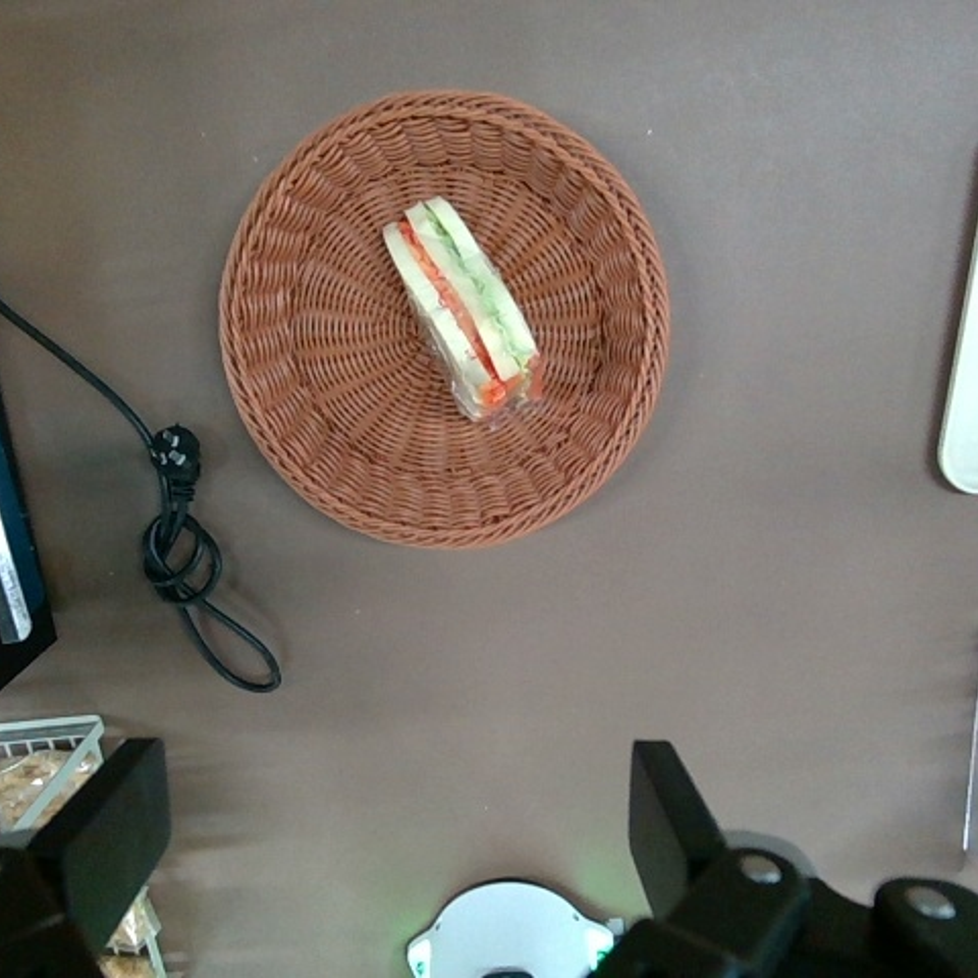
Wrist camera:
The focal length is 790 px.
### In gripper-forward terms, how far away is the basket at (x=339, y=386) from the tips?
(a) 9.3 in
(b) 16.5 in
b

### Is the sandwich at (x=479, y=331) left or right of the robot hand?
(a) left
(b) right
b

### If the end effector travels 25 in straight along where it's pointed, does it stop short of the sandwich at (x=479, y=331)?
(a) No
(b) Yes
a

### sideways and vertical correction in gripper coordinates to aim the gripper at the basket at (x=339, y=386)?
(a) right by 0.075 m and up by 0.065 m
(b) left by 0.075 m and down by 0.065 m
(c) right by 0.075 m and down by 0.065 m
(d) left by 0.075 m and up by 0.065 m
d

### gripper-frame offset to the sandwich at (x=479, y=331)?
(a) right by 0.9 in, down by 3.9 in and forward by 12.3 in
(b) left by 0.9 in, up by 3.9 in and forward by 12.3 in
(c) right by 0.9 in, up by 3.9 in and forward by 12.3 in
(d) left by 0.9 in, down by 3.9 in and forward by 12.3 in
c

